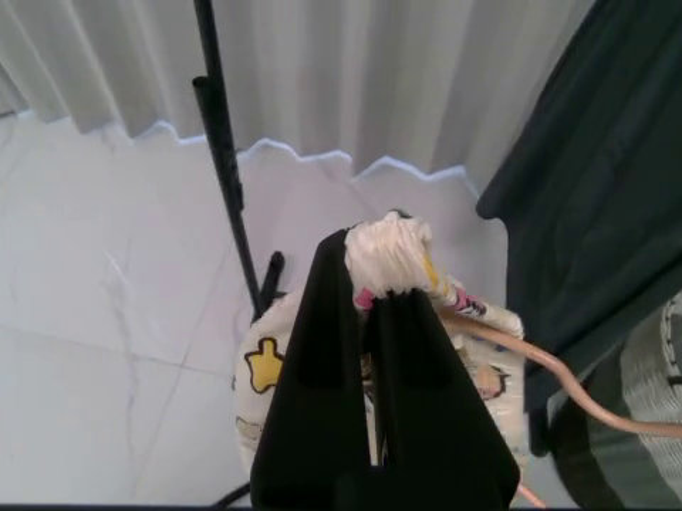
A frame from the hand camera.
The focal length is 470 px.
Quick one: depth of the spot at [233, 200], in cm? 80.6 centimeters from the camera.
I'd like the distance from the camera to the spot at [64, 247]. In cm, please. It's about 128.9 centimeters away.
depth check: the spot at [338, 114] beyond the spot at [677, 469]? Yes.
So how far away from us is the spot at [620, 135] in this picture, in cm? 54.0 centimeters from the camera.
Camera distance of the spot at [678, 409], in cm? Around 70.3 centimeters.
